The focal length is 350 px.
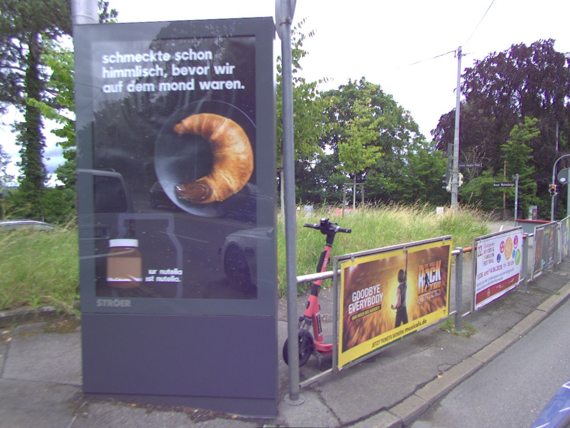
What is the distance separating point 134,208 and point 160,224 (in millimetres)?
213

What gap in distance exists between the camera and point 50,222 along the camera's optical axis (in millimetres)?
5196

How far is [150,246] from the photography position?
2.47m

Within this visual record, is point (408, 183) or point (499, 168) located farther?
point (499, 168)

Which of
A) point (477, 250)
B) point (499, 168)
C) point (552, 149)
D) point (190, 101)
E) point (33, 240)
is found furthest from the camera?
point (499, 168)

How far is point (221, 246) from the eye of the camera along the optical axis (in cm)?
540

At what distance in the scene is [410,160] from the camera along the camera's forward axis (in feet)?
98.4

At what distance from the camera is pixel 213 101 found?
7.85 ft

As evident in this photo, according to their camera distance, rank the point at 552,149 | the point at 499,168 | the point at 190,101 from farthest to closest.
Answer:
the point at 499,168
the point at 552,149
the point at 190,101

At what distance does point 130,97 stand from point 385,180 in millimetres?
29436

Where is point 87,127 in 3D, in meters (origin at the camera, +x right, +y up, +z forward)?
(-1.39, 0.59, 2.50)

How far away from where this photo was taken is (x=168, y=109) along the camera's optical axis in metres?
2.41

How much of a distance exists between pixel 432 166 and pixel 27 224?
3126 cm

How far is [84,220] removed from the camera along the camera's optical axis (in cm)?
252

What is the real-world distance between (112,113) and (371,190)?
31.2 metres

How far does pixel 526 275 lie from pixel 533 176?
30261mm

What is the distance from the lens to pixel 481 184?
1177 inches

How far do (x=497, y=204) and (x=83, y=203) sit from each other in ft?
114

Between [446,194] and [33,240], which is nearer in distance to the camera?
[33,240]

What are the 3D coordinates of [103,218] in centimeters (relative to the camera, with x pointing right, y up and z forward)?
(-127, -3, 249)

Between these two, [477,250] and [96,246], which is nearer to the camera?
[96,246]

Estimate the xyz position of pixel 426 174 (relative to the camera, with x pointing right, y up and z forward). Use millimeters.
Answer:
(12995, 3517, 32299)

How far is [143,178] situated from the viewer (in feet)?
8.13
